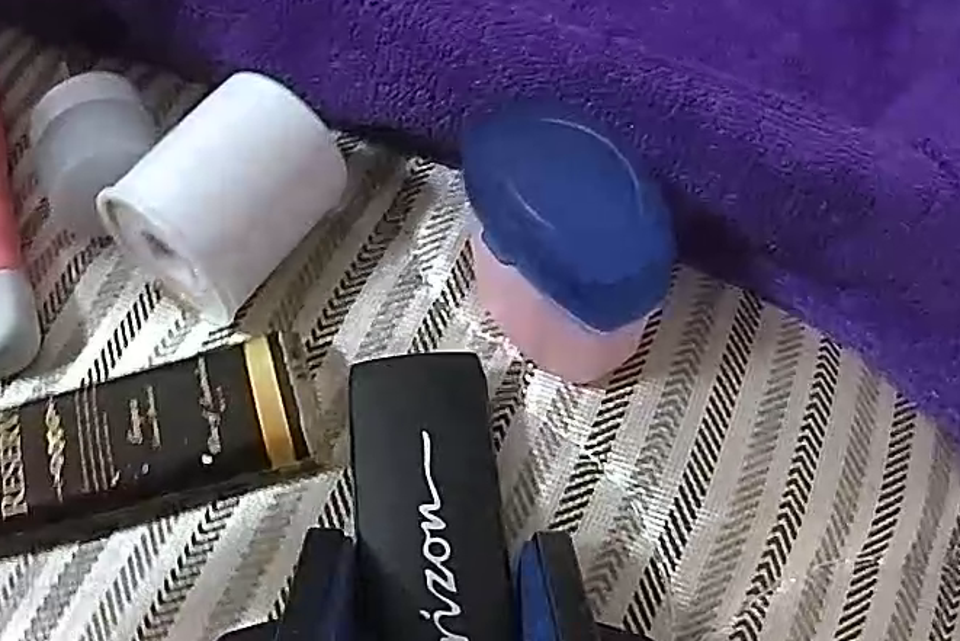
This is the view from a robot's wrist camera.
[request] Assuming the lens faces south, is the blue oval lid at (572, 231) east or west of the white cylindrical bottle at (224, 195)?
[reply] West.
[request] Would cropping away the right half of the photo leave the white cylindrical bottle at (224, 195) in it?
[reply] Yes.
